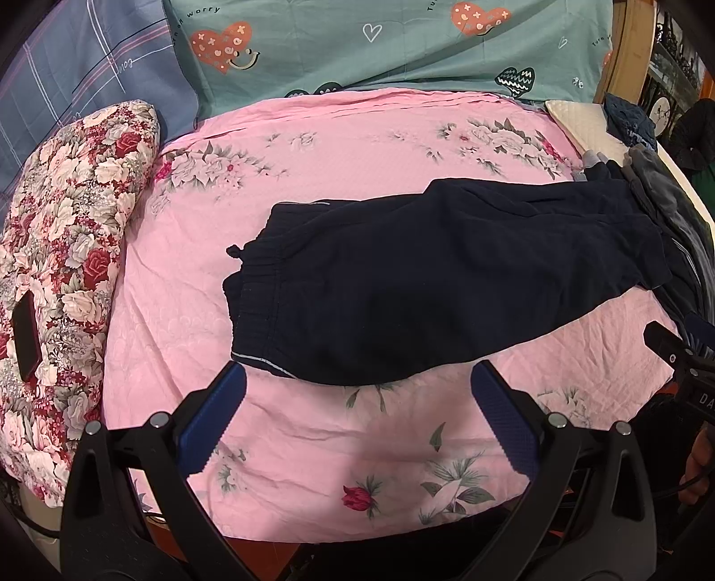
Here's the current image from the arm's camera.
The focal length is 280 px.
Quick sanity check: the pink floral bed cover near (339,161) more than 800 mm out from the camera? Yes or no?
no

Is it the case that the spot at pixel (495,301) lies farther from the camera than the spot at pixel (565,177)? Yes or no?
no

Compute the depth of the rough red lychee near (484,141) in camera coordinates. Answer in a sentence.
I can't find the rough red lychee in this picture.

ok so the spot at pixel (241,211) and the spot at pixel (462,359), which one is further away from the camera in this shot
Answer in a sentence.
That's the spot at pixel (241,211).

